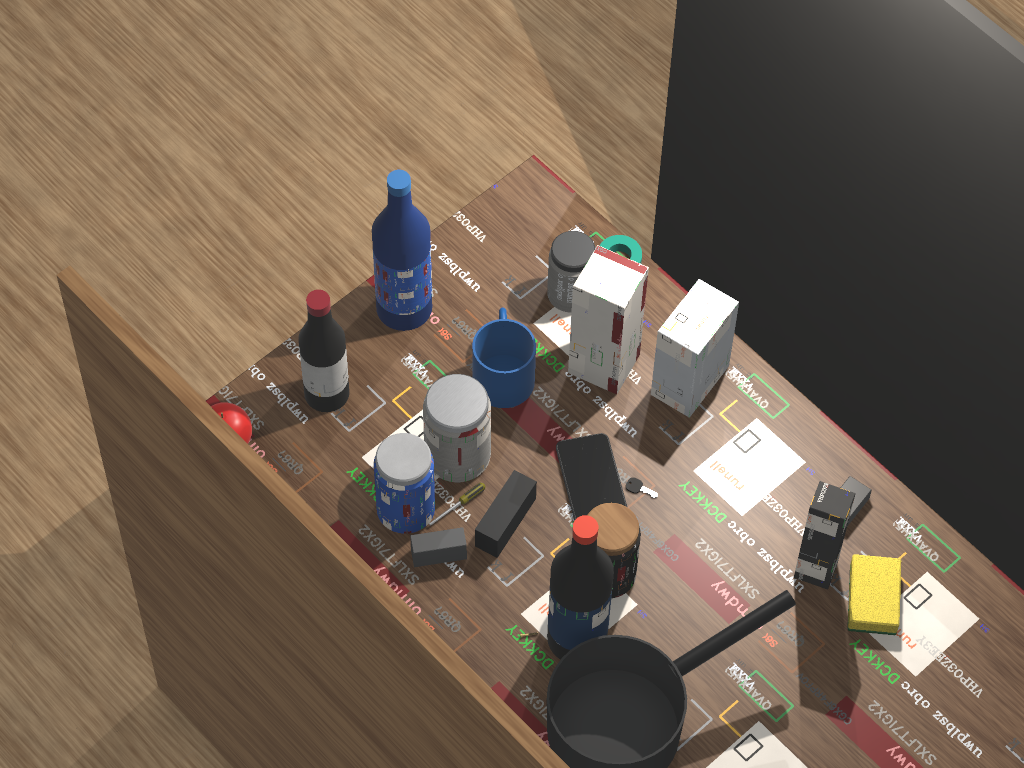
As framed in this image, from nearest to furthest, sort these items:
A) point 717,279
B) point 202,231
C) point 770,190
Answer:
point 770,190 → point 717,279 → point 202,231

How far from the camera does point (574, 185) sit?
458.9 centimetres

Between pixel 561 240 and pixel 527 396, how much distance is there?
211mm

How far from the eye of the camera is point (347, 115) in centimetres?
465.8

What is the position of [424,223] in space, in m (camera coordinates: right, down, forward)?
(-0.113, -0.207, 3.467)

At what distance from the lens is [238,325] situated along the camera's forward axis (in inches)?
174.74

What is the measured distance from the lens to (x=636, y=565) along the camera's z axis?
338.6cm

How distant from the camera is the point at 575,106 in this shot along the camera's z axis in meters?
4.674

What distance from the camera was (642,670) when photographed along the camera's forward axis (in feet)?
10.986

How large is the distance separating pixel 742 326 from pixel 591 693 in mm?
1061

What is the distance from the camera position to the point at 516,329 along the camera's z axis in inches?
139.25

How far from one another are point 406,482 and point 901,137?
2.675ft

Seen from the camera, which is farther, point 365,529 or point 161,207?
point 161,207

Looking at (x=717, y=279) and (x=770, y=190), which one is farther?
(x=717, y=279)

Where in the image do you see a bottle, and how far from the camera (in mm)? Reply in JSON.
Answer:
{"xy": [579, 590], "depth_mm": 3207}

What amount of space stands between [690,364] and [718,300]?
9.1cm

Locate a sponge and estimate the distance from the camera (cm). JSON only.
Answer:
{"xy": [874, 594], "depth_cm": 339.6}

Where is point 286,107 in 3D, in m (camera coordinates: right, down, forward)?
(-0.391, -0.480, 4.665)

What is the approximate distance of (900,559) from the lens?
3423 mm
